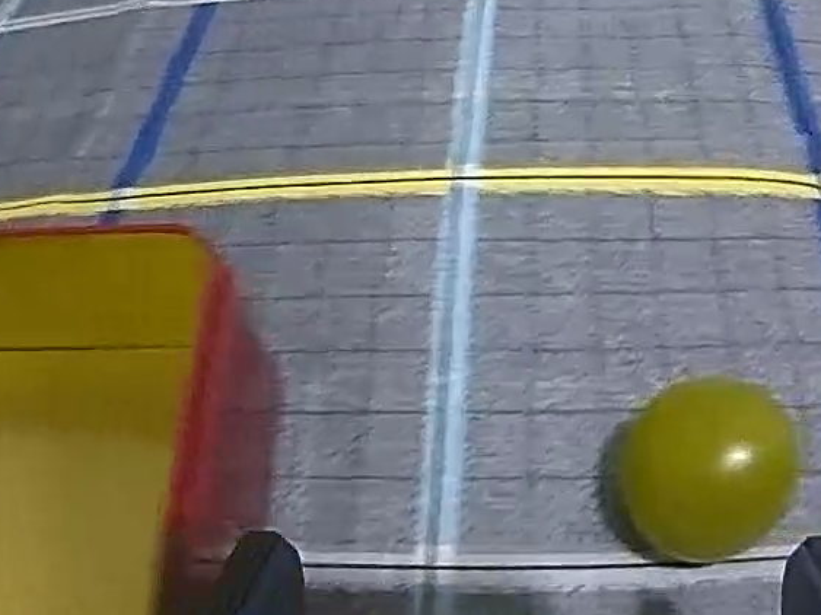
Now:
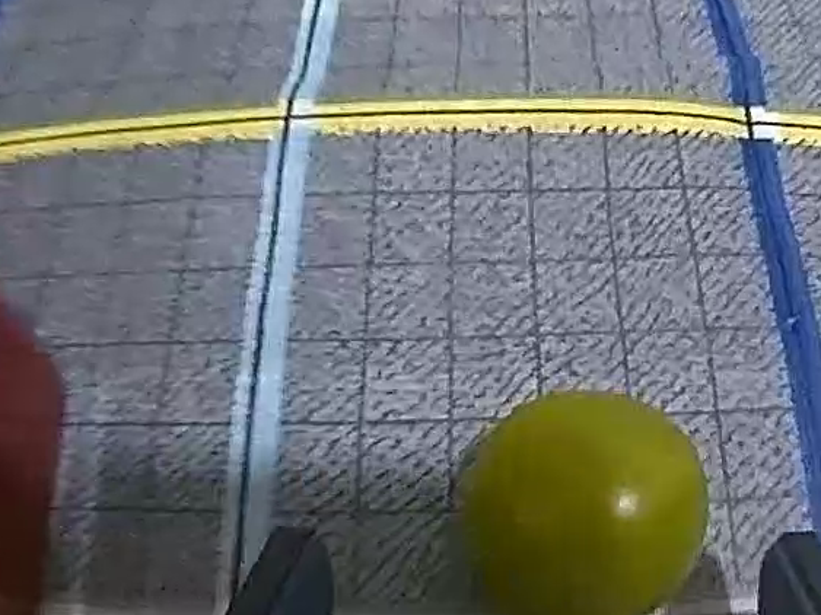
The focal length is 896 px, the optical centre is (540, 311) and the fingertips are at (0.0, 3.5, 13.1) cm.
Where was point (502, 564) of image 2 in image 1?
[648, 512]
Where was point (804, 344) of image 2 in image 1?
out of view
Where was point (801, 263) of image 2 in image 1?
out of view
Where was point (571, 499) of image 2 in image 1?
[705, 450]
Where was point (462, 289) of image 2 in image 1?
[605, 313]
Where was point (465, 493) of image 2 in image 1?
[616, 462]
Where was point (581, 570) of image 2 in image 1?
[707, 516]
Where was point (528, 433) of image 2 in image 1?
[673, 405]
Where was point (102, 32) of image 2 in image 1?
[284, 102]
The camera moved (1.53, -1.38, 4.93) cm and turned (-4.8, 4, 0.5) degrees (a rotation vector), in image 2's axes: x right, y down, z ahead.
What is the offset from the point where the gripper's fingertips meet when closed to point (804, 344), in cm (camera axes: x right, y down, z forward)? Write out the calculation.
In image 1: out of view, so can't triangulate
Estimated depth ≈ 16.9 cm
Right of the camera = (x − centre x) × depth ÷ focal length = (804 − 540) × 16.9 ÷ 896 = 5.0 cm
Down from the camera = (y − centre y) × depth ÷ focal length = (344 − 311) × 16.9 ÷ 896 = 0.6 cm
From the fingertips = (right, down, depth) − fingertips = (5.0, 0.6, 16.9) − (0.0, 3.5, 13.1) = (5.0, -2.9, 3.8) cm
If I closed now, would that point be between the fingertips? no
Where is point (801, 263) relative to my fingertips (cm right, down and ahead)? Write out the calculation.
In image 1: out of view, so can't triangulate
Estimated depth ≈ 17.9 cm
Right of the camera ≈ 5.4 cm
Down from the camera ≈ -1.0 cm
From the fingertips = (right, down, depth) − fingertips = (5.4, -1.0, 17.9) − (0.0, 3.5, 13.1) = (5.4, -4.5, 4.8) cm
If I closed now, would that point be between the fingertips? no
